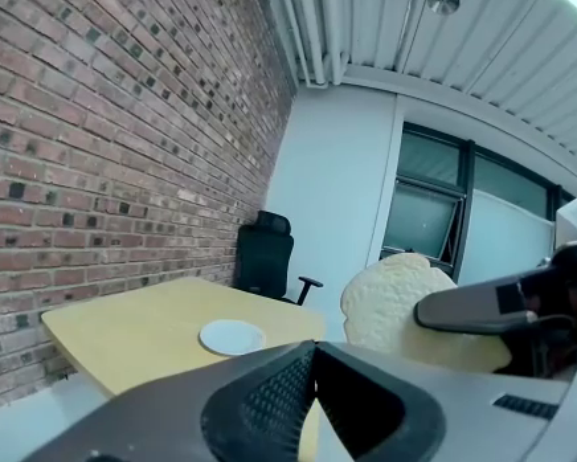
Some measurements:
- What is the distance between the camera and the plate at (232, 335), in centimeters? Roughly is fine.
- 45 cm
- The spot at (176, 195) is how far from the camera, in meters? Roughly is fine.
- 0.91 m
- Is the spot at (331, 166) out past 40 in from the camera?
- yes
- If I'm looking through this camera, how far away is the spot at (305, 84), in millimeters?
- 2016 mm
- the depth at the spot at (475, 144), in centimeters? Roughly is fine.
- 181 cm
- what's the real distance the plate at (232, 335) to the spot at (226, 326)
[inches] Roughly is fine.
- 2 in
